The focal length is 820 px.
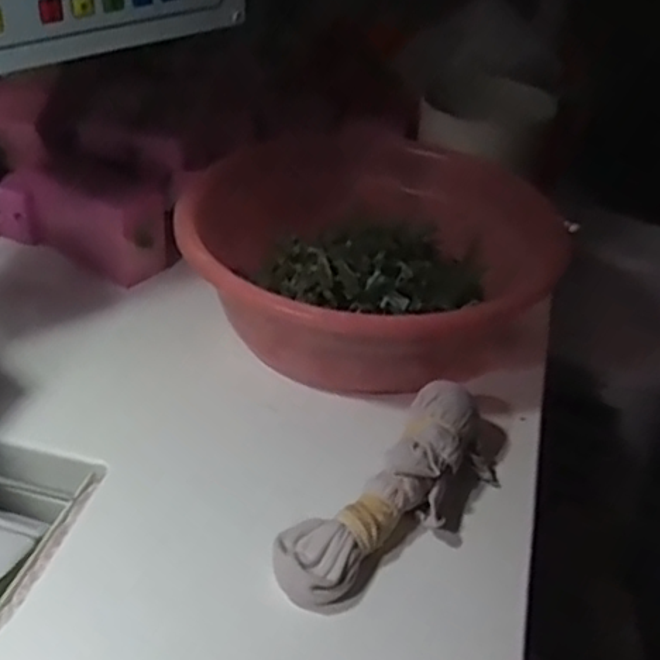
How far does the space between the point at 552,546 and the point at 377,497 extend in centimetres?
41.3

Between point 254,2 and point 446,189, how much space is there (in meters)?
0.540

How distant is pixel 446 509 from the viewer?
0.456 meters

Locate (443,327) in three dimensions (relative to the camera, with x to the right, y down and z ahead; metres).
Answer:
(0.067, -0.001, 0.485)

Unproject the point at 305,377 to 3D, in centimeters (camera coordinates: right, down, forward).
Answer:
(-1.7, 3.2, 54.6)

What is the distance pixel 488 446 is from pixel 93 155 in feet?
1.288

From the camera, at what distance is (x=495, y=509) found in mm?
488

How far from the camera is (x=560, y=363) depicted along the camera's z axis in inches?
26.49

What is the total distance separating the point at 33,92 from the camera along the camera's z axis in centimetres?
67.5

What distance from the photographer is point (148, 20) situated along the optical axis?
474 millimetres

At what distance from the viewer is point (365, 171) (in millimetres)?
673

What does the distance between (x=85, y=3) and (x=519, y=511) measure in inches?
15.04

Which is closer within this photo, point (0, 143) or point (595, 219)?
point (0, 143)

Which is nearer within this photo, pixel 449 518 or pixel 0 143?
pixel 449 518

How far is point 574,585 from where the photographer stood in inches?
31.48

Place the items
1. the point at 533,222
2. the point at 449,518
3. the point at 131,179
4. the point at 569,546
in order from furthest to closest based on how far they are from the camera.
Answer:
the point at 569,546
the point at 131,179
the point at 533,222
the point at 449,518

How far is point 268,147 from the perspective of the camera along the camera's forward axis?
0.724 m

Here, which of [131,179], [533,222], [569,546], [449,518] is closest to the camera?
[449,518]

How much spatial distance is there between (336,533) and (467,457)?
0.100 meters

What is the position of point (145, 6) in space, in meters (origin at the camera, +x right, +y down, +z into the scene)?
(-0.105, -0.185, 0.469)

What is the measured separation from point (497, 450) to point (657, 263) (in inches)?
13.42

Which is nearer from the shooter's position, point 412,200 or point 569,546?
point 412,200

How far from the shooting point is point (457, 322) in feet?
1.582
